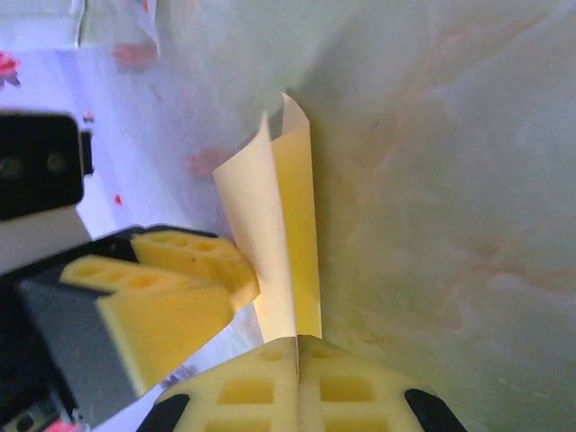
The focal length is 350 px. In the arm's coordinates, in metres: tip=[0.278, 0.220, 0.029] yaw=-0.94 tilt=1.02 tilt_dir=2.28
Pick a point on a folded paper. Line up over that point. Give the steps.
Folded paper: pixel (288, 252)
Where the gripper would land: (349, 325)
Error right in the picture: about -0.022 m
Error up in the picture: about 0.016 m
Picture right, in the arm's axes = (cos(yaw), sin(yaw)) = (cos(-0.94), sin(-0.94)) = (0.590, -0.808)
Picture up, in the arm's axes = (-sin(yaw), cos(yaw)) = (0.808, 0.590)
Move = error right * picture right + error up * picture up = -0.022 * (0.590, -0.808) + 0.016 * (0.808, 0.590) = (0.000, 0.027) m
New position = tip + move = (0.278, 0.220) + (0.000, 0.027) = (0.278, 0.247) m
Distance to move = sqrt(0.000^2 + 0.027^2) = 0.027 m
Lined up already (within 0.02 m)? 0.027 >= 0.02, so no
